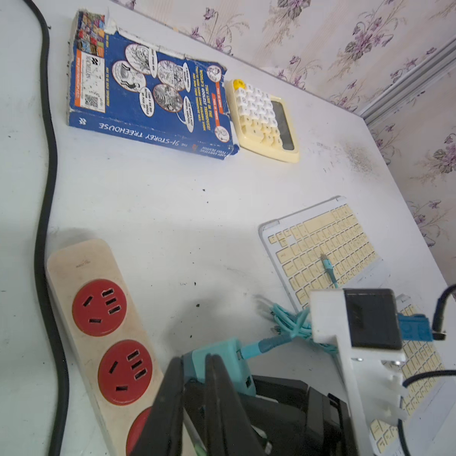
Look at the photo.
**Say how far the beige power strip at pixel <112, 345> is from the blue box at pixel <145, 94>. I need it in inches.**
Approximately 9.6 in.

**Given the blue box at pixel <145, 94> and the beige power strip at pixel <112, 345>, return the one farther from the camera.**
The blue box.

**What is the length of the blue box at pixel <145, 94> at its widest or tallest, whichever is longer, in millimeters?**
Approximately 192 mm.

